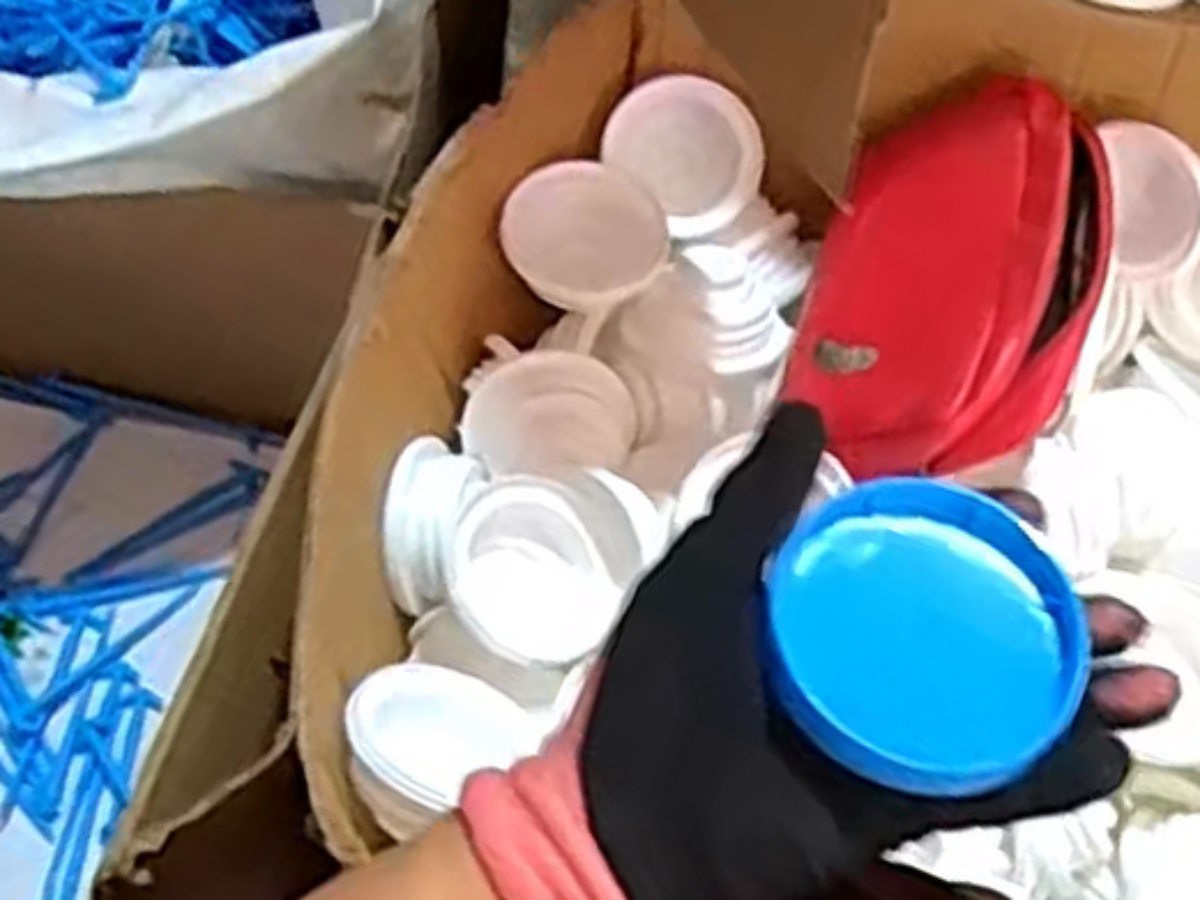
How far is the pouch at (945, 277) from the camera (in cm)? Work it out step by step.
Edge pixels: (1026, 76), (893, 475)
Actual size ≈ 18.2 cm
Size in the image = √((1026 - 893)² + (475 - 76)²) = 421 px
Focal length ≈ 1470 px
Distance from the camera = focal length × actual size / size in the image = 1470 × 18.2 / 421 = 63.5 cm
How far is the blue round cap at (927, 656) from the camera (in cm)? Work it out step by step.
Edge pixels: (764, 637), (1090, 637)
Actual size ≈ 8.3 cm
Size in the image = 1090 - 764 = 326 px
Distance from the camera = focal length × actual size / size in the image = 1470 × 8.3 / 326 = 37.4 cm
